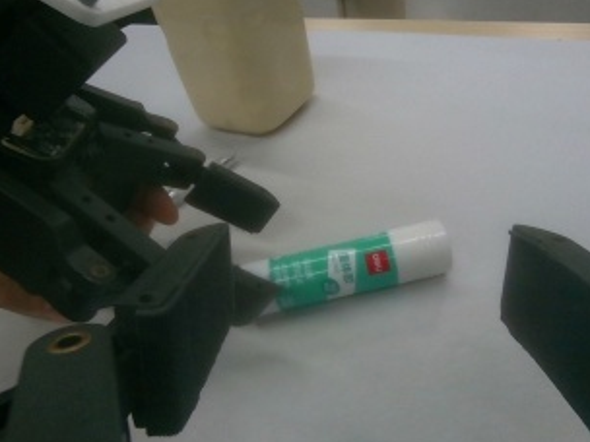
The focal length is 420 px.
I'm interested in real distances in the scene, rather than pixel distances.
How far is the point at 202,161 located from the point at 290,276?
68mm

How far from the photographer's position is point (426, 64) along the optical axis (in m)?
0.372

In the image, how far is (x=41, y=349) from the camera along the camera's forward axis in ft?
0.211

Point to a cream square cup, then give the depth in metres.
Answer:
[239,55], 0.286 metres

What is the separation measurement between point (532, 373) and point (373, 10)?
2023mm

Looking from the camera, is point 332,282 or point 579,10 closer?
point 332,282

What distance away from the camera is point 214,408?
0.177 meters

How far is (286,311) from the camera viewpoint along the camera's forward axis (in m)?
0.205

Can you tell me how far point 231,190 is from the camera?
8.28 inches

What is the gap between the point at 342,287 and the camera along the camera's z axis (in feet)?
0.623

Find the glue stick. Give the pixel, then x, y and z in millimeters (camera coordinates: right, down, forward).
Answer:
(356, 266), at (28, 20, 187)

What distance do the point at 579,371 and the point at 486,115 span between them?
0.848ft

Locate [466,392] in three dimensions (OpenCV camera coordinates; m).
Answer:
(0.066, 0.066, 0.156)

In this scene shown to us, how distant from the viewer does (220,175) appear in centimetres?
20.6

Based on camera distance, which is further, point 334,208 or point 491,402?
point 334,208

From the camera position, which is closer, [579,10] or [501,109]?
[501,109]

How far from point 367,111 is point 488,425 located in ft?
0.805

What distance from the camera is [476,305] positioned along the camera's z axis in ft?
0.599

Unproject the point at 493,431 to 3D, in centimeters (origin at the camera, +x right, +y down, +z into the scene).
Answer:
(7.1, 7.5, 14.4)
